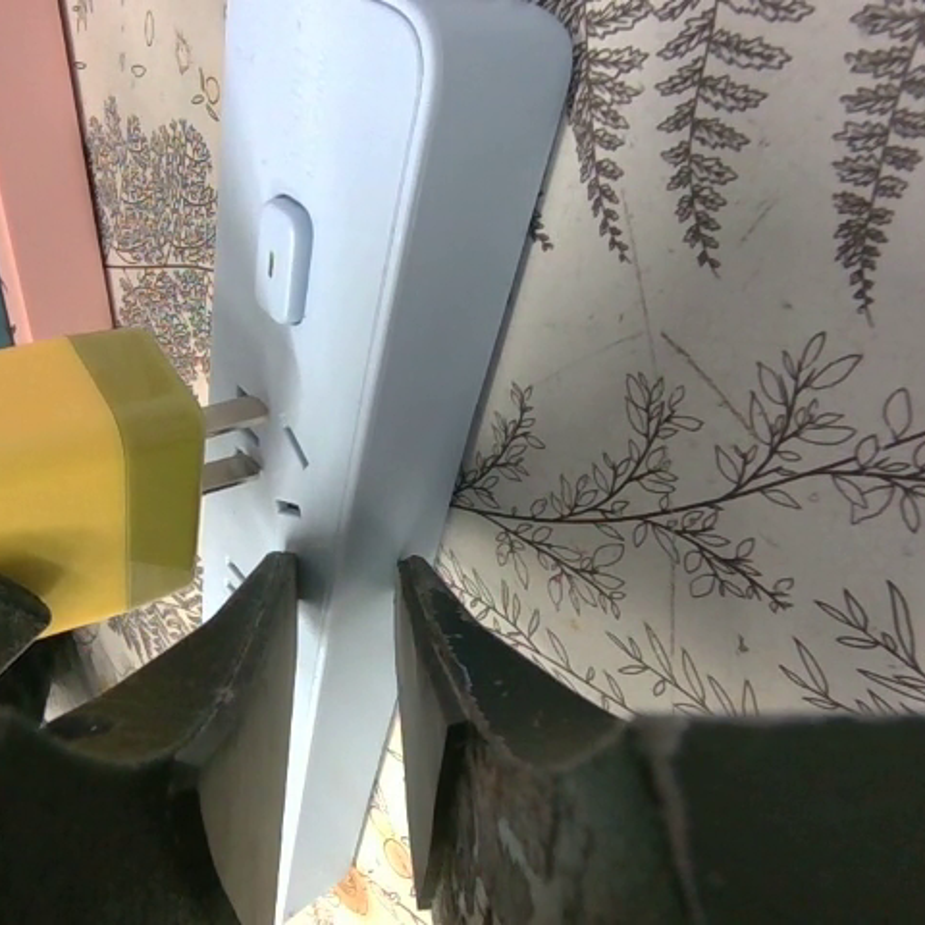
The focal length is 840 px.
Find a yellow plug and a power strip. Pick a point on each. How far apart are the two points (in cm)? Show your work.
Yellow plug: at (24, 448), depth ≈ 10.6 cm
Power strip: at (394, 95), depth ≈ 9.4 cm
Offset across the image ≈ 6.1 cm
Depth offset = 10.6 - 9.4 = 1.2 cm
Distance = √(offset across the image² + depth offset²) = √(6.1² + 1.2²) = 6.2 cm
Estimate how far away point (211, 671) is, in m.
0.091
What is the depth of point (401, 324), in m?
0.111
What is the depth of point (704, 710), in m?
0.121
